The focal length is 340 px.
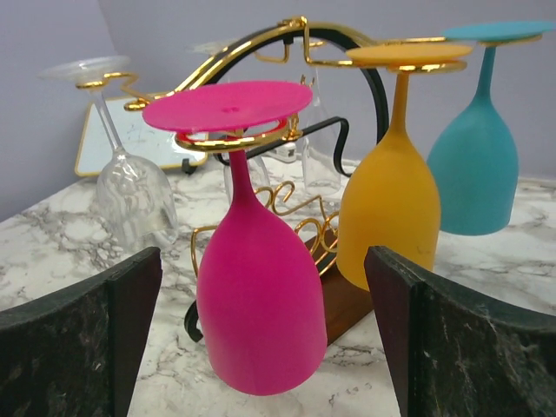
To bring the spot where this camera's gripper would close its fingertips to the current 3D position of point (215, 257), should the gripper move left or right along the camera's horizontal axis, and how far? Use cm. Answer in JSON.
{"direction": "left", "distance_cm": 2.7}

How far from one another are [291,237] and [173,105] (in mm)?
90

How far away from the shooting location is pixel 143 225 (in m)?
0.331

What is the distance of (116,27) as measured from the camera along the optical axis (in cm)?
82.7

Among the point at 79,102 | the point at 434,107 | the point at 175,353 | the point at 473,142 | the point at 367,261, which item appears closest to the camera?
the point at 367,261

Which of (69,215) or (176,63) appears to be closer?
(69,215)

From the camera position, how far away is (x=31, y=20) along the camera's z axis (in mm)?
691

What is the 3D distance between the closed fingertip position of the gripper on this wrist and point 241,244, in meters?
0.030

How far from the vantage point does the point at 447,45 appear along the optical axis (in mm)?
209

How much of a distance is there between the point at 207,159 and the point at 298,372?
596 millimetres

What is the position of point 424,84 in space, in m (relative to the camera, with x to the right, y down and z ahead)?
(0.250, -0.217, 0.587)

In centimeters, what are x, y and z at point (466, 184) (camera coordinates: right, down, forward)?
(16.3, -2.2, 29.6)

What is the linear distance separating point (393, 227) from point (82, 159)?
73.9 cm

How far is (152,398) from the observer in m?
0.324

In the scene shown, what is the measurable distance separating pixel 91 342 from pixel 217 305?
3.78 inches

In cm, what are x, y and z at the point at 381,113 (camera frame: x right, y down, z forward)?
(10.8, -10.2, 35.9)

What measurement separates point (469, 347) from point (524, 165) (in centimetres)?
64.2

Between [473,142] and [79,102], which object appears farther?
[79,102]

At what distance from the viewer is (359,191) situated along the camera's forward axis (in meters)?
0.261

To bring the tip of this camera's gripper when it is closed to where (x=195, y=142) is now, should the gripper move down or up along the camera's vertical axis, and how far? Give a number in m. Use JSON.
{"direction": "up", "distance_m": 0.043}

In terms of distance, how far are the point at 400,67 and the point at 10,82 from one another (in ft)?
2.602

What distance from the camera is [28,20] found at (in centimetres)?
68.7

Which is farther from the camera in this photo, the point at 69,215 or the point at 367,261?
the point at 69,215

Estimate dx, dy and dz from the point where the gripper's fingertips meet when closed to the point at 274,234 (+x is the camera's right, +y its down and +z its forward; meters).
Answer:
(0.004, -0.005, 0.032)

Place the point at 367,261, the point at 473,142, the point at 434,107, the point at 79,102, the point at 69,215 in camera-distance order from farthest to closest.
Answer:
the point at 79,102 → the point at 69,215 → the point at 434,107 → the point at 473,142 → the point at 367,261

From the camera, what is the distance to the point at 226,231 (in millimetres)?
181

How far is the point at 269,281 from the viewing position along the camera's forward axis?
17.7 centimetres
